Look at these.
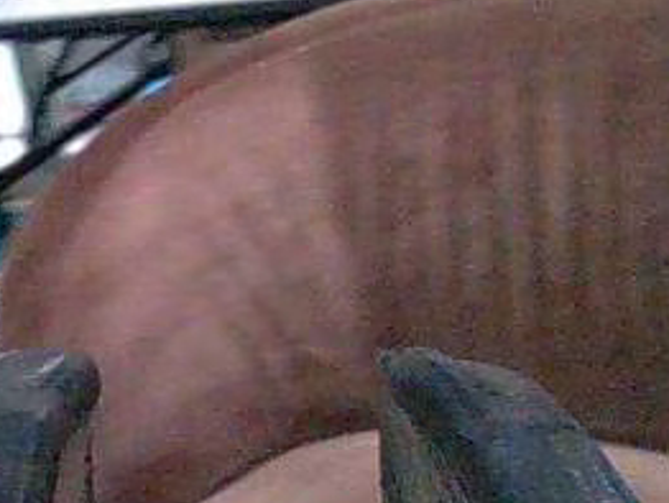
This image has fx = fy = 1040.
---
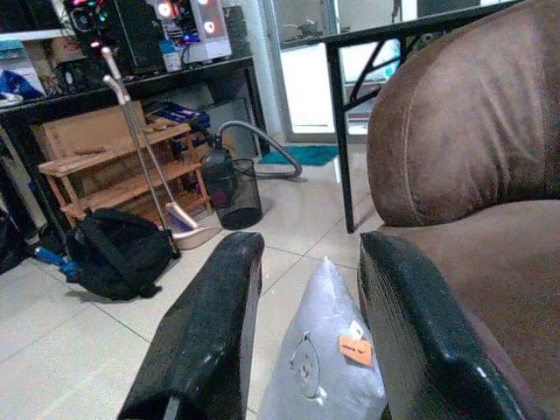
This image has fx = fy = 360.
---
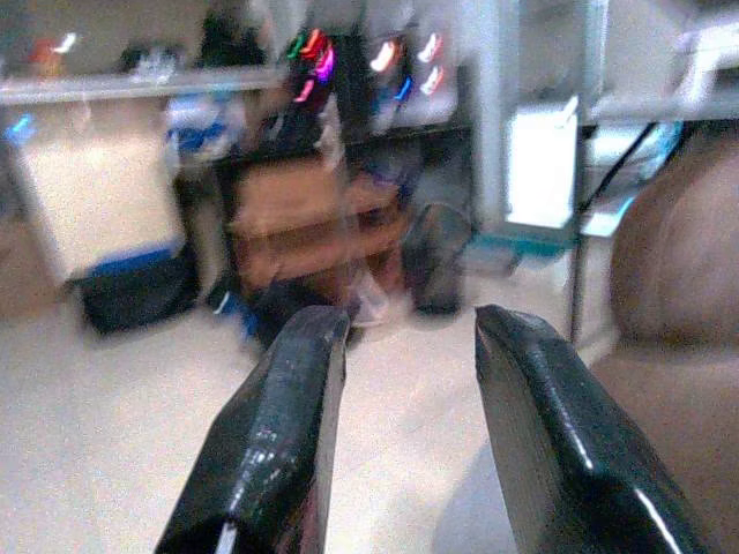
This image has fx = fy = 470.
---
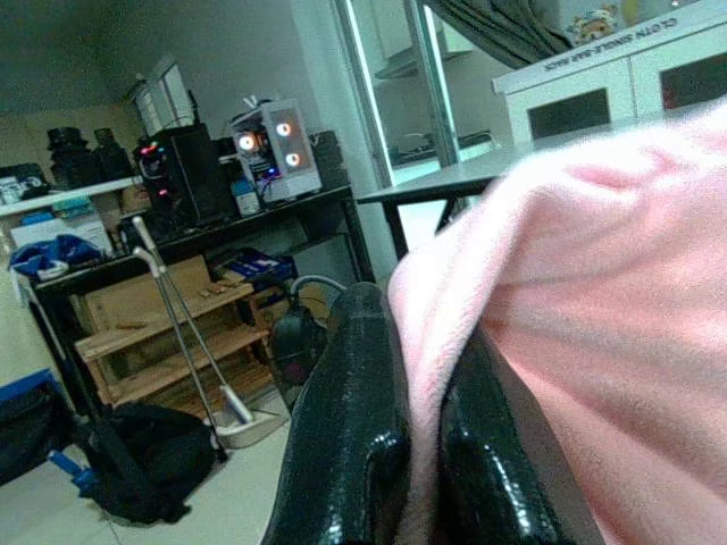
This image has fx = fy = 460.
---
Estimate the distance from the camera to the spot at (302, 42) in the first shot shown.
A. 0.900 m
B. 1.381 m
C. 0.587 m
A
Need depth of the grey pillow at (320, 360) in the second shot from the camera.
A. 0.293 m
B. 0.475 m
B
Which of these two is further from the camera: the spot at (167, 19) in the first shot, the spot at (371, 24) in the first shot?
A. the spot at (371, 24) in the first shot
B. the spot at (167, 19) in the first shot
B
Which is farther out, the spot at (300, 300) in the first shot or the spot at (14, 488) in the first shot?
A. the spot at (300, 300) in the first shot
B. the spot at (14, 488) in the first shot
A
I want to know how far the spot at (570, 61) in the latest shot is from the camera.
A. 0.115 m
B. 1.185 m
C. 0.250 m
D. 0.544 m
B
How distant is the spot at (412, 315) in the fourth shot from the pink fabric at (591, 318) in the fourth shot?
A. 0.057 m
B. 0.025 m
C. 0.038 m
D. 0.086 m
C
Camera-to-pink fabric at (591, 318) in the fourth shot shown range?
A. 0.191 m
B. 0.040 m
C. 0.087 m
C
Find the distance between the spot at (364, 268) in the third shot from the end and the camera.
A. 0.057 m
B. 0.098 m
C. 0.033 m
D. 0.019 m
B
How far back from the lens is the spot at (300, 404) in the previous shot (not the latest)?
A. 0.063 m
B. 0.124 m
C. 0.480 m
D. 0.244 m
A
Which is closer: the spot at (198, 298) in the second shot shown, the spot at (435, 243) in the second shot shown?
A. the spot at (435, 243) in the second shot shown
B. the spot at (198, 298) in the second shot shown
B
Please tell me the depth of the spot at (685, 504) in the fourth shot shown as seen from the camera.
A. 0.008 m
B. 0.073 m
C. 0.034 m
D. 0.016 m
B
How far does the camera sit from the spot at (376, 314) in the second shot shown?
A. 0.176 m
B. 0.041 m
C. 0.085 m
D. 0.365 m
C
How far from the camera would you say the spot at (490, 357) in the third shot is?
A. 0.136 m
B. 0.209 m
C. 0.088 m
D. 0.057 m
C
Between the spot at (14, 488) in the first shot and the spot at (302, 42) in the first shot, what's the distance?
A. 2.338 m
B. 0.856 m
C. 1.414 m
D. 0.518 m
B
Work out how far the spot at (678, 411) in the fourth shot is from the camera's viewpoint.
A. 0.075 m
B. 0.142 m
A
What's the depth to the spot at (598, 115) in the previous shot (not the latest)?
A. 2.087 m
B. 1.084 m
B
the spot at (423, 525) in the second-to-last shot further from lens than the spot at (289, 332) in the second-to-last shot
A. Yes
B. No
A
